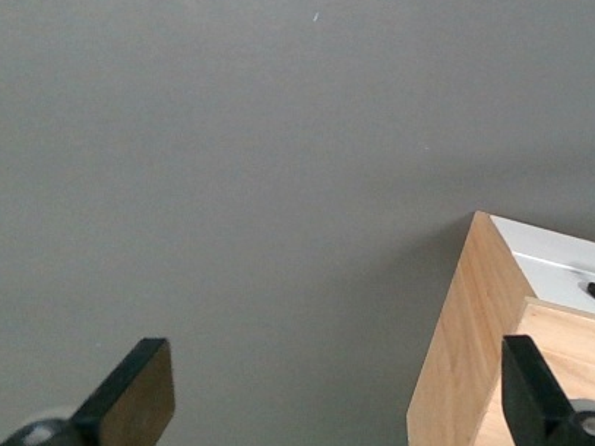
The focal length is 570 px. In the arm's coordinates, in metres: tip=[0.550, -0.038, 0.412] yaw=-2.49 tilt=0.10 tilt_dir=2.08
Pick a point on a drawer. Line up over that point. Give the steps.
Drawer: at (589, 266)
Where the gripper would land: (370, 143)
Gap right in the image ≈ 0.195 m
Gap up in the image ≈ -0.100 m
Image right, in the arm's axes = (cos(yaw), sin(yaw)) = (cos(-2.49), sin(-2.49)) = (-0.795, -0.606)
Image up, in the arm's axes = (-sin(yaw), cos(yaw)) = (0.606, -0.795)
Move = gap right × image right + gap up × image up = 0.195 × (-0.795, -0.606) + (-0.100) × (0.606, -0.795) = (-0.216, -0.039) m
Goal = tip + move = (0.550, -0.038) + (-0.216, -0.039) = (0.334, -0.077) m
Distance to move = √((-0.216)² + (-0.039)²) = 0.219 m
Lined up to begin with (within 0.02 m)? 0.219 ≥ 0.02, so no
